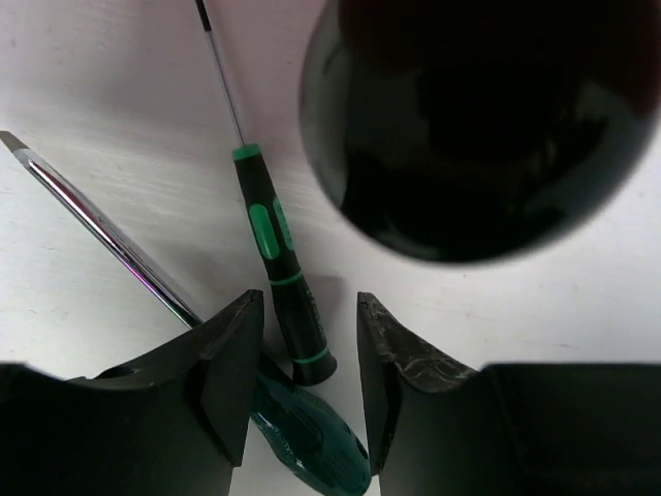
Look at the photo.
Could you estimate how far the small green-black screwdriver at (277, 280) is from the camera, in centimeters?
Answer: Close to 15.2 centimeters.
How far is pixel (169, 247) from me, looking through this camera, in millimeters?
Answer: 152 millimeters, roughly.
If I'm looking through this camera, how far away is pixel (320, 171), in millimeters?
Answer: It's about 151 millimeters away.
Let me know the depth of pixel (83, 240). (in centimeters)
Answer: Pixel (83, 240) sits about 14.5 centimeters away.
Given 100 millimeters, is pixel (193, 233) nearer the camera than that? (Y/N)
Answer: N
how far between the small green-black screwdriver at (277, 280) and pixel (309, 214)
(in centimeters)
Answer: They're about 2.8 centimeters apart.
